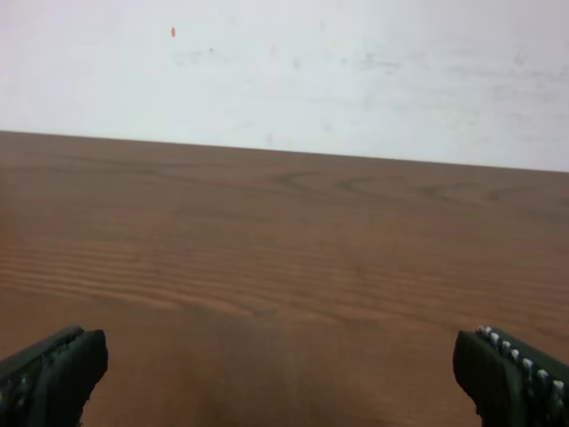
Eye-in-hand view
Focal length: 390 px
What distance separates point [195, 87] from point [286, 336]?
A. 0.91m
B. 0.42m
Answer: B
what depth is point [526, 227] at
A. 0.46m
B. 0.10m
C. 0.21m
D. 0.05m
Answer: A
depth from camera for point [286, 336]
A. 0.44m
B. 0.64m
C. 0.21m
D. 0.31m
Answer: D
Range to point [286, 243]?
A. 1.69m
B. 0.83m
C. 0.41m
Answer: C
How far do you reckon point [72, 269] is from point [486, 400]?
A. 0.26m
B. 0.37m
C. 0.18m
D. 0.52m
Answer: B
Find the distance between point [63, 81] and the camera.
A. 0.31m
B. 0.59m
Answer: B
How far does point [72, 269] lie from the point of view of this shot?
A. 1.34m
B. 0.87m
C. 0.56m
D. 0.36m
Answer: D
